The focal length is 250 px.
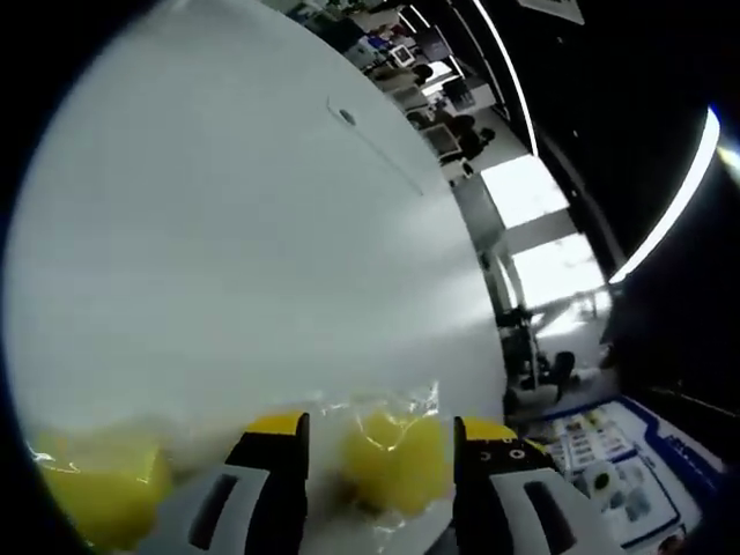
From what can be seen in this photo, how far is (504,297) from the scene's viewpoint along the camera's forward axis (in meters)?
1.983

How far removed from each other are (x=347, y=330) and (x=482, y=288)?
0.662 m

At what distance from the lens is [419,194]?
1.566 ft

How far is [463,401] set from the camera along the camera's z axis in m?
0.335

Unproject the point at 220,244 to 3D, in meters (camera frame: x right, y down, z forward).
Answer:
(-0.093, -0.033, 0.116)

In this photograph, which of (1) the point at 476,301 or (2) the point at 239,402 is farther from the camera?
(1) the point at 476,301

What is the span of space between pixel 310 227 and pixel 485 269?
2.280 m

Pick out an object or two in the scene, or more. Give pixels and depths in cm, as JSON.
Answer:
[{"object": "bagged yellow silicone block", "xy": [391, 460], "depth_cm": 17.3}]

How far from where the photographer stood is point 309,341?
0.497 feet

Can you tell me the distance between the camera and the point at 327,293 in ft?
0.588

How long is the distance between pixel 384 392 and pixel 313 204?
172 mm

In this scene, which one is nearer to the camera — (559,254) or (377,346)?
(377,346)

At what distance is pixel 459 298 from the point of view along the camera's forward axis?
46.7 centimetres

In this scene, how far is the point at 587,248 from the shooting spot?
11.557 feet

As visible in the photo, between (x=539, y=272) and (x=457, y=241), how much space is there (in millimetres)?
4502

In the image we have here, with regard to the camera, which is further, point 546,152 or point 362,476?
point 546,152

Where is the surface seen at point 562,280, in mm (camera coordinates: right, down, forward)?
(3476, -420, 3810)

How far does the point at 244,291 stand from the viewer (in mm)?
123
